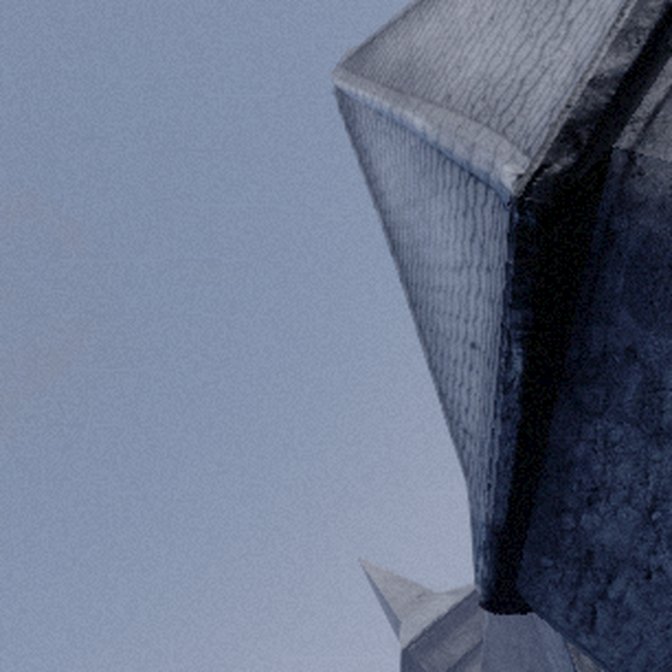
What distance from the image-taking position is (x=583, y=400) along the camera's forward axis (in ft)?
10.6

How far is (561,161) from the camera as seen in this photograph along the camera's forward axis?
8.73ft

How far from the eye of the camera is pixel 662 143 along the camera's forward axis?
8.38ft

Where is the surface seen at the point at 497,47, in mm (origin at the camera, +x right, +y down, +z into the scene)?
(895, -1640, 4181)

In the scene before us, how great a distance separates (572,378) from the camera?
322cm

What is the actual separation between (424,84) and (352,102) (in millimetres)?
1939

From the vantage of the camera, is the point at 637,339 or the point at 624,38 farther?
the point at 637,339

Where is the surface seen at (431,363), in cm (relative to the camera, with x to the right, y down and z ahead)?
(70, 22, 544)

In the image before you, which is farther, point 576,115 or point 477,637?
point 477,637

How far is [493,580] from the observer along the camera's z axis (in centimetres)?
429

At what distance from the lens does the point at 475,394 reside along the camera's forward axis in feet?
14.4

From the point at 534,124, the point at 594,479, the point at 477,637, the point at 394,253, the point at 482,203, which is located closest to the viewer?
the point at 534,124

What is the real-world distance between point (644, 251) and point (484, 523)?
2.01 m

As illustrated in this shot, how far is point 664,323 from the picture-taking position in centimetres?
278

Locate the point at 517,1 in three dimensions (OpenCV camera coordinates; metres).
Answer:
(1.02, -1.93, 4.26)

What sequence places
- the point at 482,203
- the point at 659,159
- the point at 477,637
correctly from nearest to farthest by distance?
the point at 659,159, the point at 482,203, the point at 477,637

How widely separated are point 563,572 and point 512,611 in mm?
878

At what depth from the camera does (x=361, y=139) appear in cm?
674

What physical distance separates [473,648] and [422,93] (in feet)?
85.7

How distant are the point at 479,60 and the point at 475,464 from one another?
243 centimetres

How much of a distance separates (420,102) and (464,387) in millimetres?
1968

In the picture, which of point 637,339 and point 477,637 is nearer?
point 637,339

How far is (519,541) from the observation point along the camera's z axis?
3.96 metres
